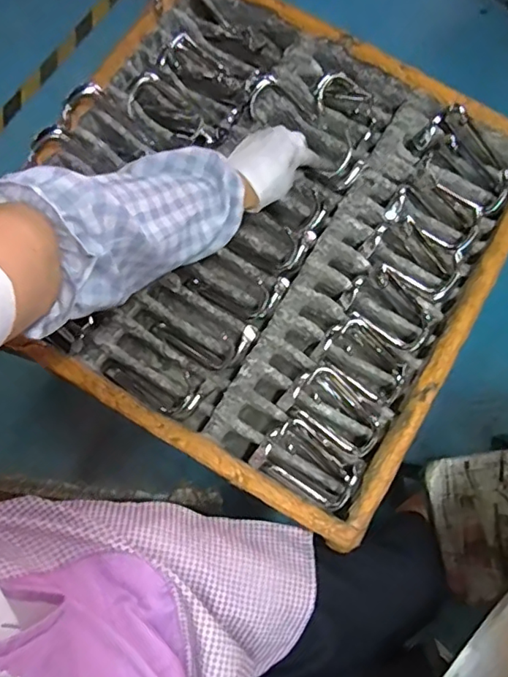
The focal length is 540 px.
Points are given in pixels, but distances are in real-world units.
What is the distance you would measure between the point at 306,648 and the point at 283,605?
6.5 centimetres

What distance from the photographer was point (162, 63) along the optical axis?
69.7 cm

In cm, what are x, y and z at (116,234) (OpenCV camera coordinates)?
(-10.7, -8.1, 42.4)

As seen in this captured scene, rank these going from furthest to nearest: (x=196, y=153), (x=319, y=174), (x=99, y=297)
(x=319, y=174) → (x=196, y=153) → (x=99, y=297)

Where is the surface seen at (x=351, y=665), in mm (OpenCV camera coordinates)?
(101, 338, 546)

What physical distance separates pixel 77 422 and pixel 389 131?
955 mm

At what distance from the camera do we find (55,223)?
0.37 meters

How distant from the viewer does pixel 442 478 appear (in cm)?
85.1

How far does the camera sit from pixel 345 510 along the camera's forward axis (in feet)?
1.83

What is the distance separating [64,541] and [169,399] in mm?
215

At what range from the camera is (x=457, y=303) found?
2.037 ft

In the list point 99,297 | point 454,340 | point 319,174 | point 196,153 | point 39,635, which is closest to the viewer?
point 39,635

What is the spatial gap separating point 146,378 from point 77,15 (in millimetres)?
1616

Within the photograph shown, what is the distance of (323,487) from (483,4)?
162.7 cm

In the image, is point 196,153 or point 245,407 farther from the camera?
point 245,407

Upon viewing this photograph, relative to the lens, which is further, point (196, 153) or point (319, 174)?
point (319, 174)

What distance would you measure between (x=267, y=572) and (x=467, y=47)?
1.62m

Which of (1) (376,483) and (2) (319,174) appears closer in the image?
(1) (376,483)

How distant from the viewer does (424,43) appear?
1615mm

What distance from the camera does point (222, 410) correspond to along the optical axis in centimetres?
58.7

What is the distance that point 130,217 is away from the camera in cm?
42.2

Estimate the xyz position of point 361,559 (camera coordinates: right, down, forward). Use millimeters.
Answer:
(114, 235, 562)

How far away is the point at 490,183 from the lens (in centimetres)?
67.7
